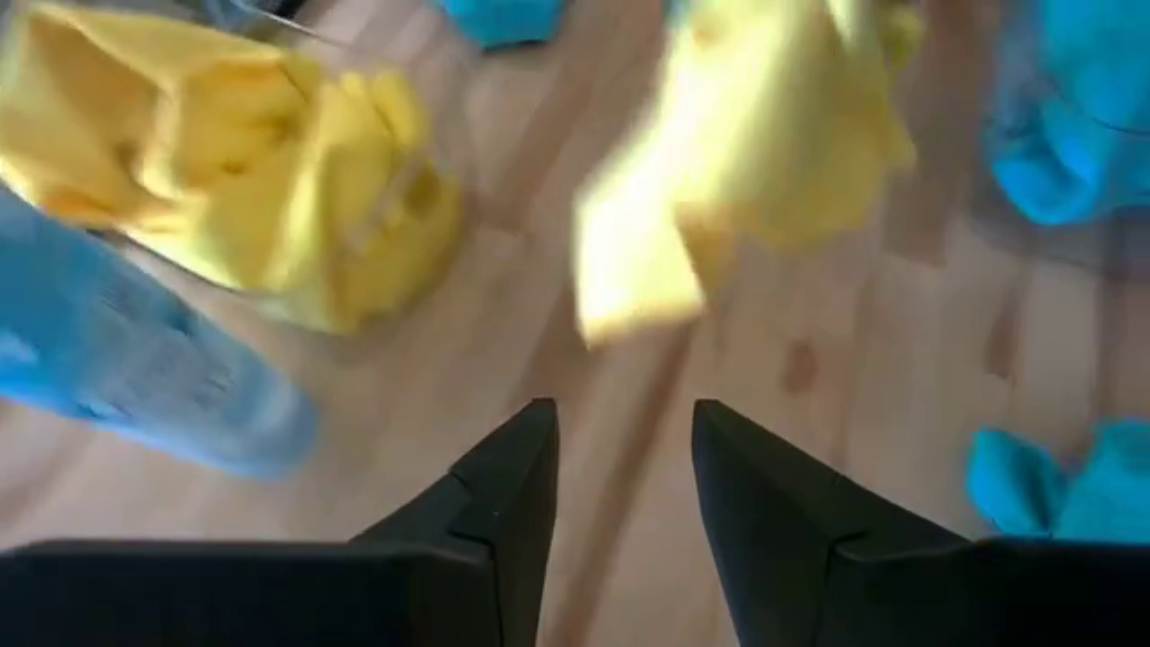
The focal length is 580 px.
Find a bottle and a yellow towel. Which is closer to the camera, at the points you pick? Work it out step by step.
Bottle: pixel (117, 358), depth: about 19.5 cm
Yellow towel: pixel (189, 141), depth: about 29.0 cm
Comparison: 19.5 < 29.0
Answer: bottle
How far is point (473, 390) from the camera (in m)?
0.346
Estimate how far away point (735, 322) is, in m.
0.357
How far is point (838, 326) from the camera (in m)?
0.353
